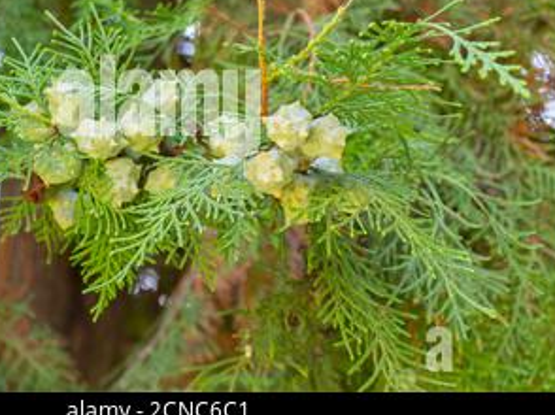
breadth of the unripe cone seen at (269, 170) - 2 cm.
